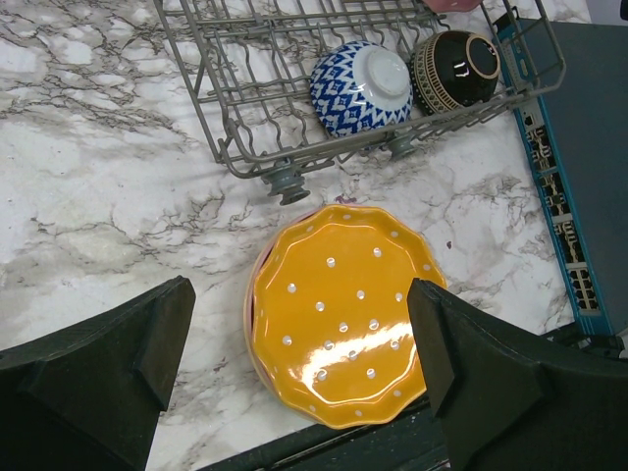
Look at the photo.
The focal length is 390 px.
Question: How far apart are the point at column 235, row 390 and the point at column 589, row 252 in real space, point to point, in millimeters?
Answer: 478 mm

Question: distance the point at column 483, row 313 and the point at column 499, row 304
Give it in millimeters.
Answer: 423 mm

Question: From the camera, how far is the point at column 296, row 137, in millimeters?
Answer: 397 mm

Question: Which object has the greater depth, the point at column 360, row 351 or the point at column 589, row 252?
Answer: the point at column 589, row 252

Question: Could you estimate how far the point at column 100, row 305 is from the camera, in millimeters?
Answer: 301 mm

